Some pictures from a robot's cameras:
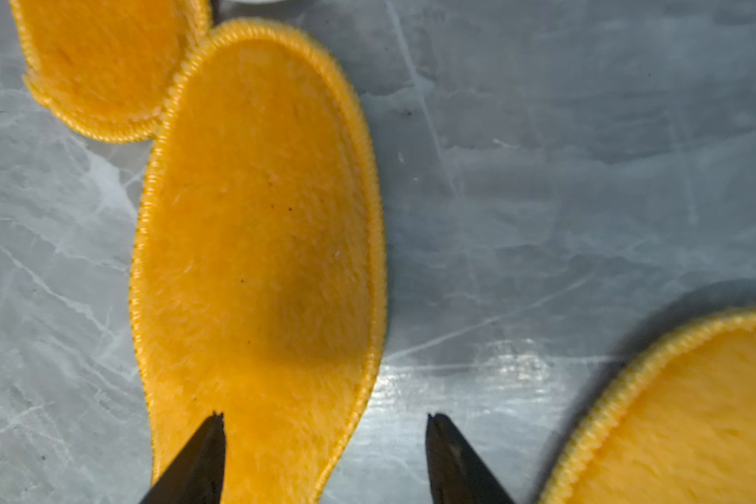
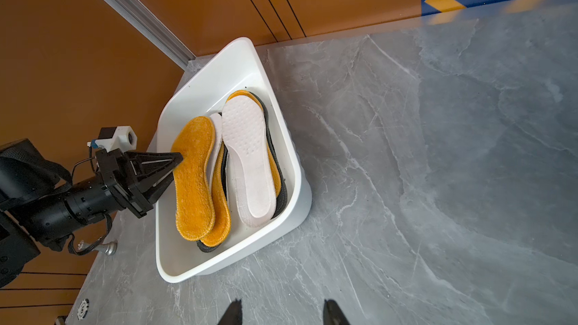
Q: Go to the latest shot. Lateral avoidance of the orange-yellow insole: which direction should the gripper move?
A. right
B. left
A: A
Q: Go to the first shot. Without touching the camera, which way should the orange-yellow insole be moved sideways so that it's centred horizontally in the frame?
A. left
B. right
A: B
